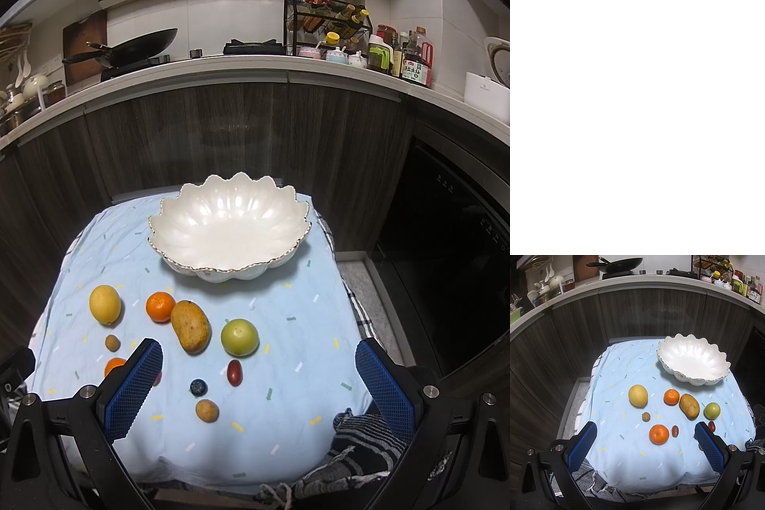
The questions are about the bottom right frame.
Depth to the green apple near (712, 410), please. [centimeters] 27.0 centimeters
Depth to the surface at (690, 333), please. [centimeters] 66.1 centimeters
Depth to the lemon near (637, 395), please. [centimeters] 31.3 centimeters
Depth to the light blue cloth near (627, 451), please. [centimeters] 25.6 centimeters
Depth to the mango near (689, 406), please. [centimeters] 29.5 centimeters
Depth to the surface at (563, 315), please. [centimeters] 57.9 centimeters
